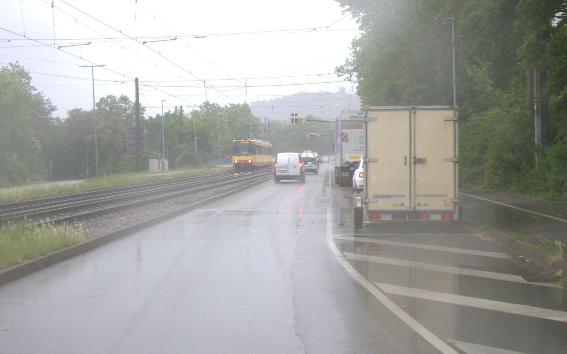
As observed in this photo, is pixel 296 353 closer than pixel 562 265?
Yes

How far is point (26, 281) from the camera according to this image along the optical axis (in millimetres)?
12323

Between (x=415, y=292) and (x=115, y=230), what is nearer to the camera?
(x=115, y=230)

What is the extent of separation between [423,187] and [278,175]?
38.5 metres

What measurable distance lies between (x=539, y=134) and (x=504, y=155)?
4.53 feet

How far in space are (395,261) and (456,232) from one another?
144 cm

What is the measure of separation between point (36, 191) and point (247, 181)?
35.6ft

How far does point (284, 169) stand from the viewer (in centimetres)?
5874

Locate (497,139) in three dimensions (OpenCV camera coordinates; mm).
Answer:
(8862, -1391, 41529)

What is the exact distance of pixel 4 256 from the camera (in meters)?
13.0

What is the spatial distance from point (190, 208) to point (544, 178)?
11.2m

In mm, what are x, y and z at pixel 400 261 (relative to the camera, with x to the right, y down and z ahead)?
(2412, 1781, 20494)

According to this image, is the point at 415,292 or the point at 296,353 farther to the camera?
the point at 415,292

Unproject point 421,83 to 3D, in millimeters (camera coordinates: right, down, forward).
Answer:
(8692, -5572, 62830)

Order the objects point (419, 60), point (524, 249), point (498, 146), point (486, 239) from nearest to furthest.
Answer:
point (524, 249) → point (486, 239) → point (498, 146) → point (419, 60)

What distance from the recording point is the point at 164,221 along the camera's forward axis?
2288 centimetres

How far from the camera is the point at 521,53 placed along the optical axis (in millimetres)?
31340

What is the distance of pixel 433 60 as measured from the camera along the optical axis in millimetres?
62041

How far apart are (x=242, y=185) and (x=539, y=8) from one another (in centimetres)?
1938

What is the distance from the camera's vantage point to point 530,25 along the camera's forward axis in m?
28.4

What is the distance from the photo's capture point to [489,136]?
4198 centimetres

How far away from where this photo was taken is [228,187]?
4106 centimetres

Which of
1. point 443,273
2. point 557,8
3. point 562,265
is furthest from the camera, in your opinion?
point 557,8
